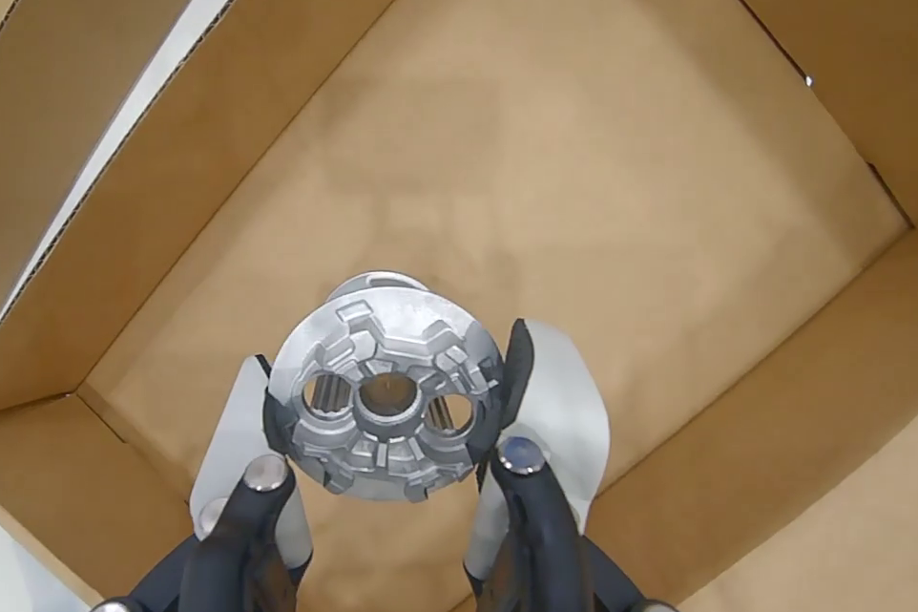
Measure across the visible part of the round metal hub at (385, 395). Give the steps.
Real span ≈ 5.4 cm
Endpoints: (320, 481), (456, 305)
Span in pixels = √((456 - 320)² + (481 - 305)²) = 222 px
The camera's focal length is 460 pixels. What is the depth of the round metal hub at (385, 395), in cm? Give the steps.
Depth = focal length × real span / span in pixels = 460 × 5.4 / 222 = 11.2 cm
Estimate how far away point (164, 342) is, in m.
0.21
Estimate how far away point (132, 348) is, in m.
0.21
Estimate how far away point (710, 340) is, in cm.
18.1
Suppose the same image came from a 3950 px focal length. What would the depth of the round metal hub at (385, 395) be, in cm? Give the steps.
Depth = focal length × real span / span in pixels = 3950 × 5.4 / 222 = 96.1 cm
